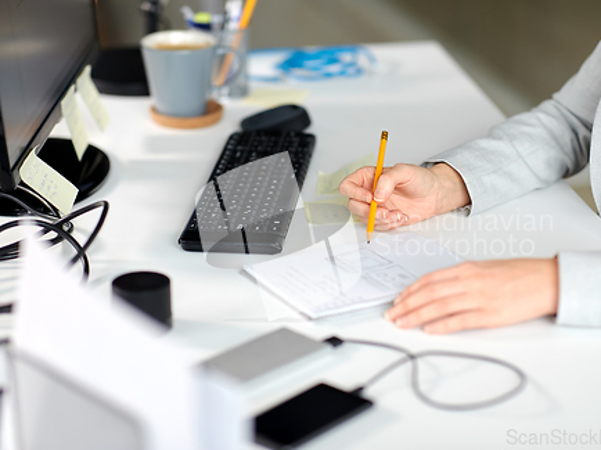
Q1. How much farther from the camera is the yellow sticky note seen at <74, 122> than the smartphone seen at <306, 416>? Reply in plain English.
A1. In this image, the yellow sticky note seen at <74, 122> is behind the smartphone seen at <306, 416> by roughly 0.396 m.

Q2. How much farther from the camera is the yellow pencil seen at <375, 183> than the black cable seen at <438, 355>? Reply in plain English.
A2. In this image, the yellow pencil seen at <375, 183> is behind the black cable seen at <438, 355> by roughly 0.189 m.

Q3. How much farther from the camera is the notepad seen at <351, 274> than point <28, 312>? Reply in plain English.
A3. In this image, the notepad seen at <351, 274> is behind point <28, 312> by roughly 0.294 m.

